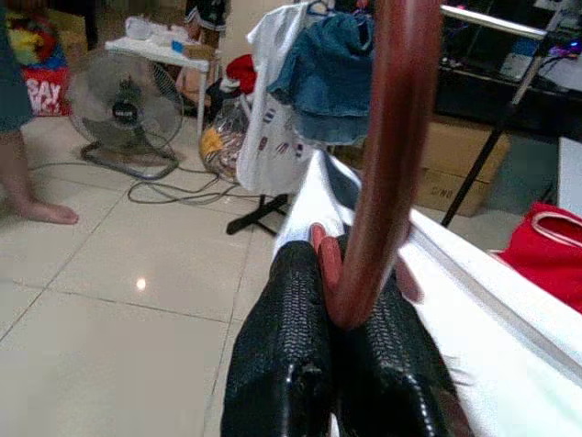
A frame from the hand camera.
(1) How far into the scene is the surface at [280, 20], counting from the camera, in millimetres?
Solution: 1026 mm from the camera.
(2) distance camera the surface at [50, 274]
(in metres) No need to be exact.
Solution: I'd say 1.12 m.
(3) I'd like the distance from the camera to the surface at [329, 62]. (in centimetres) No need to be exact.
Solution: Its depth is about 103 cm.
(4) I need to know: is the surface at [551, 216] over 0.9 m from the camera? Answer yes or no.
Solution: no
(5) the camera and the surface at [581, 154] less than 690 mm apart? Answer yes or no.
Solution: no
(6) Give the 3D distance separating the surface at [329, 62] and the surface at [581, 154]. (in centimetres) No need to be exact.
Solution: Approximately 66 cm.
